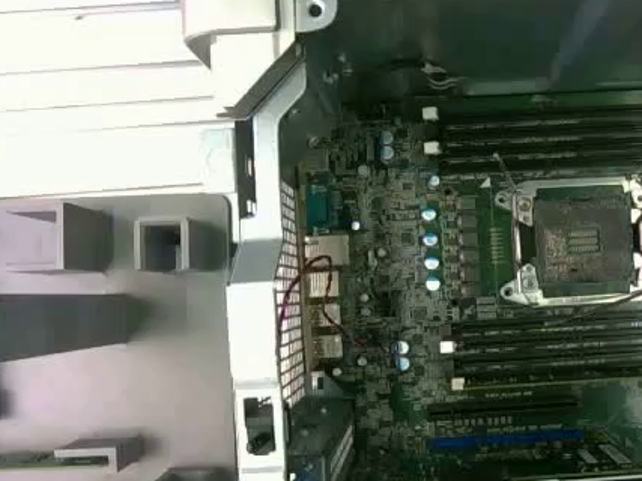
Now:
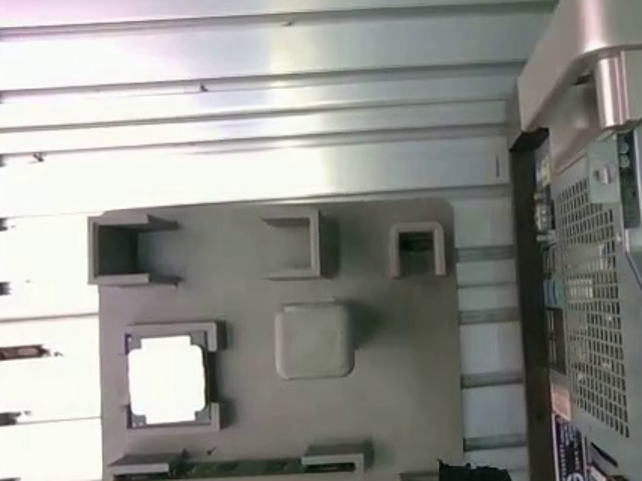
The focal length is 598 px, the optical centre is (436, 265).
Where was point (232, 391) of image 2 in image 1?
[7, 384]
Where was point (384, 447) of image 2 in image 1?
[155, 441]
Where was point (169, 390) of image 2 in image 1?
out of view
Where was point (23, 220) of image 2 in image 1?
out of view
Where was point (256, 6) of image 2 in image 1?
[38, 2]
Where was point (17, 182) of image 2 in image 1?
out of view
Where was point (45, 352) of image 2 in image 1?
out of view
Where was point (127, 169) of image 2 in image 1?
out of view
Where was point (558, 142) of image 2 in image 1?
hidden
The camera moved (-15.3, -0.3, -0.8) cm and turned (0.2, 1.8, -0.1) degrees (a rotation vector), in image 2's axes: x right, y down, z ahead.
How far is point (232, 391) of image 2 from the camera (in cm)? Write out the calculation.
Same point in image 1: (7, 384)
Lens distortion: too large to triangulate
Depth ≈ 36.2 cm
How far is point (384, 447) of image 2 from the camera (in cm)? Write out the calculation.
Same point in image 1: (155, 441)
Lens distortion: small
Without the rotation = (155, 441) rotated by (-0.2, -1.8, 0.1) degrees = (131, 446)
Shift in x = 131 - 384 = -253 px
Pixels from centre = 131 - 436 = -305 px
Depth = (focal length · move right - pixels from centre · move ahead) / shift = (598 · (-15.3) - (-305) · (-0.8)) / (-253) = (-9149.4 - 244) / (-253) = -9393.4 / (-253) = 37.1 cm
